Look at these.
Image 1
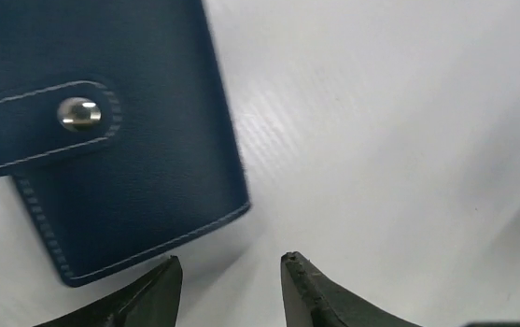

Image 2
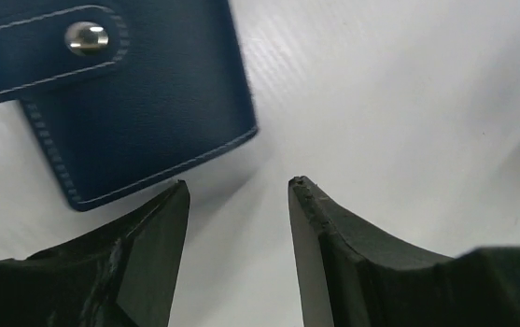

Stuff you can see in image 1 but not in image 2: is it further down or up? up
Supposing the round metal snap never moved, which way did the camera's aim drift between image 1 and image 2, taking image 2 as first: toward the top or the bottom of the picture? the top
